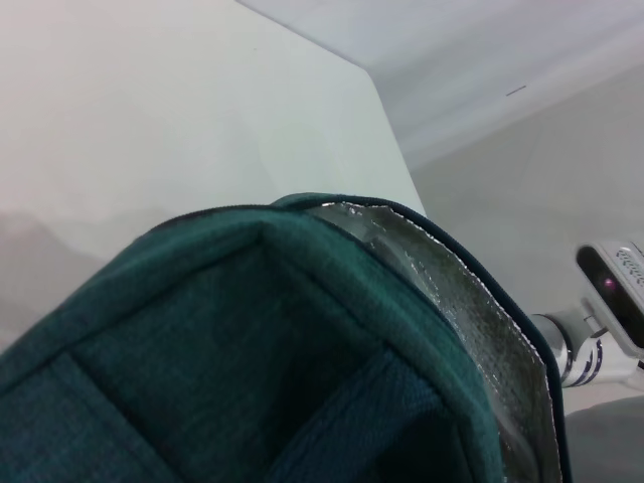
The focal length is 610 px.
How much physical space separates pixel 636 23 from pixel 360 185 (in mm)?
697

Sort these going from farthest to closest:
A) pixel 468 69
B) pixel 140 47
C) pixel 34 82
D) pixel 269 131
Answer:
1. pixel 468 69
2. pixel 269 131
3. pixel 140 47
4. pixel 34 82

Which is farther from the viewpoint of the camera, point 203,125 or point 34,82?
point 203,125

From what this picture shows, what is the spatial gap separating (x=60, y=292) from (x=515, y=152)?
4.410 feet

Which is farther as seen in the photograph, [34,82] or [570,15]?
[570,15]

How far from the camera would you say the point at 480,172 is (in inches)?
59.01

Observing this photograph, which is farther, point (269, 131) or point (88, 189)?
point (269, 131)

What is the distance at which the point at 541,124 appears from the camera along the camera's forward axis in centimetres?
143.5

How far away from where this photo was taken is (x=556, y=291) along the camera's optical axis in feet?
5.05

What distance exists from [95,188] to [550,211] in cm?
134.7

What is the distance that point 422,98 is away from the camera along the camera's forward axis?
3.416ft

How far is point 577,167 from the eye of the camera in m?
1.45

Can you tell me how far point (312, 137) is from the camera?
61.2 centimetres

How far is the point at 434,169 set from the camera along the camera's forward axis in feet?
5.02

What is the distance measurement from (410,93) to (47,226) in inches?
31.40

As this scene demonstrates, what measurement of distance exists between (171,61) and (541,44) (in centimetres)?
75.4

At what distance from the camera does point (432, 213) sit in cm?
156.6

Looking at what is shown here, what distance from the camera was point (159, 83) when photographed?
41.7cm

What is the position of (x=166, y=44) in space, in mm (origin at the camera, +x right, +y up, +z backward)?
(-107, 144, -444)

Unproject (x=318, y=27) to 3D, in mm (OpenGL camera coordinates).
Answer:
(3, 240, -680)

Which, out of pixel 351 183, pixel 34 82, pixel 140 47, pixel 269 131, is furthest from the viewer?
pixel 351 183

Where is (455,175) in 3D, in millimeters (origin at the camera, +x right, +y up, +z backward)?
(346, 171, -1518)

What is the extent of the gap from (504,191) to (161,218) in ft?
4.15
